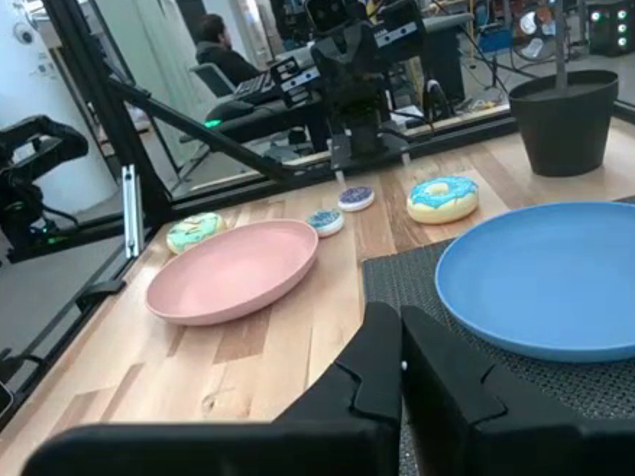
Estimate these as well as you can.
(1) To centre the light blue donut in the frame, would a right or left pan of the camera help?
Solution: Right
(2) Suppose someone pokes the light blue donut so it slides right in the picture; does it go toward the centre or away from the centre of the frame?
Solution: Away from the centre
